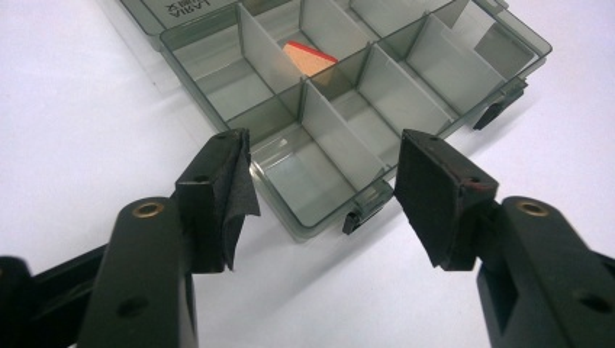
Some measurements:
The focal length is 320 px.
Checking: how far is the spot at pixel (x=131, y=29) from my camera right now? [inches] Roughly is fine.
8 inches
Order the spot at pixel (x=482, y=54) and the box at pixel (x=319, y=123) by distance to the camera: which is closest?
The box at pixel (x=319, y=123)
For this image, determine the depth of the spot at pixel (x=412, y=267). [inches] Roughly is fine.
7 inches
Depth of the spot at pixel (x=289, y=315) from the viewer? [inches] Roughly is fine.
6 inches
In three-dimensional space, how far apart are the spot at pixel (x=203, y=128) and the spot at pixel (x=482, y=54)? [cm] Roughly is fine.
20 centimeters
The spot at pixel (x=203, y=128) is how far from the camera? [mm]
190 millimeters
